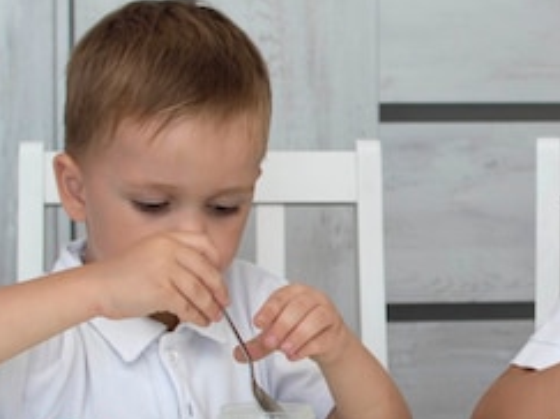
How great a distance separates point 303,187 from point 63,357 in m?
0.35

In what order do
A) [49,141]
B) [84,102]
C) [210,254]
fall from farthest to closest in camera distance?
[49,141]
[84,102]
[210,254]

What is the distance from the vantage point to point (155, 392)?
158 centimetres

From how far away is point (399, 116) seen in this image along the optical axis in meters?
2.57

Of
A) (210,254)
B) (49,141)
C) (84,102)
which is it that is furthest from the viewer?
(49,141)

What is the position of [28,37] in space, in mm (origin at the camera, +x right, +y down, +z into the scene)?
(-398, -274, 2516)

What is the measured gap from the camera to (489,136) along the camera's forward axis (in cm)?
256

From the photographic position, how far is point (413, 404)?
2.55m

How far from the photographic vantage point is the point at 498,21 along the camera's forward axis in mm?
2576

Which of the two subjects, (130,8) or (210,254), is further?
(130,8)

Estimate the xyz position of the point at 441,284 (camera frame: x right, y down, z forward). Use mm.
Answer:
(269, 125, 2556)

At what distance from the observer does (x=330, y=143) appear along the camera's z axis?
2555 millimetres

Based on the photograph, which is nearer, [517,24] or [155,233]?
[155,233]

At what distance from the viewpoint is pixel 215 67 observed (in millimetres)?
1557

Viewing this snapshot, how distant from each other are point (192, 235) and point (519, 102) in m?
1.33

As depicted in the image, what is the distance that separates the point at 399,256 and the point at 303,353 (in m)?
1.22

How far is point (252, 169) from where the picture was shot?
5.01 ft

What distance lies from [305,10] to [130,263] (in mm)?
1289

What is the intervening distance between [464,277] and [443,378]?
0.57 feet

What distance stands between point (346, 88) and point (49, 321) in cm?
127

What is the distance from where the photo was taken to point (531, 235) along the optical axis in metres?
2.55

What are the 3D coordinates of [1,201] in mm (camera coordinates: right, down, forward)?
(-440, -12, 2499)
